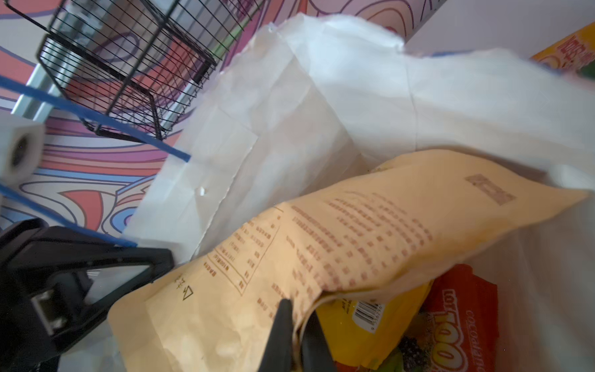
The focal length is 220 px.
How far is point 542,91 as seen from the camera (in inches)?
3.01

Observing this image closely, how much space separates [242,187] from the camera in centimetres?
18.2

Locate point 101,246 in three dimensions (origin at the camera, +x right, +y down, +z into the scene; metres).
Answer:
(-0.132, 0.038, 0.148)

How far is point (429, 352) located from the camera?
0.651 feet

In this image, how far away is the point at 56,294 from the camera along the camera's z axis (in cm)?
13.5

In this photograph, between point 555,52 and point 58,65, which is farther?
point 58,65

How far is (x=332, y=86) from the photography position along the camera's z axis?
0.160 m

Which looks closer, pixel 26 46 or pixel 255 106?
pixel 255 106

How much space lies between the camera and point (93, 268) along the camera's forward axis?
14.2cm

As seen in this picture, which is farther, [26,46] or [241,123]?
[26,46]

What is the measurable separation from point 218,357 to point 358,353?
14.5cm

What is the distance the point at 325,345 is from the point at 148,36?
0.408 meters

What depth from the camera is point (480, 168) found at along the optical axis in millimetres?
103

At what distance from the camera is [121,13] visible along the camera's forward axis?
27.6 cm

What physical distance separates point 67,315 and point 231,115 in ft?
0.527

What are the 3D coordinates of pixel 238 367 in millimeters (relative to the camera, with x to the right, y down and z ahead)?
(-27, 78, 103)

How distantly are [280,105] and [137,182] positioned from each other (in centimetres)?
42.2

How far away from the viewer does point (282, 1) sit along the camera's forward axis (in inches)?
14.16

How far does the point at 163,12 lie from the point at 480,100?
0.793 ft

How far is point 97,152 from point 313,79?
1.396ft

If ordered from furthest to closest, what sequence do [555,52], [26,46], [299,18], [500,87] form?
[26,46] > [555,52] > [299,18] > [500,87]

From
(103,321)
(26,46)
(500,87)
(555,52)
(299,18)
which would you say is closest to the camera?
(500,87)

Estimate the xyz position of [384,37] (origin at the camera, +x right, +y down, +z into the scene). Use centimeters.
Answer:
(4.0, -6.3, 10.2)
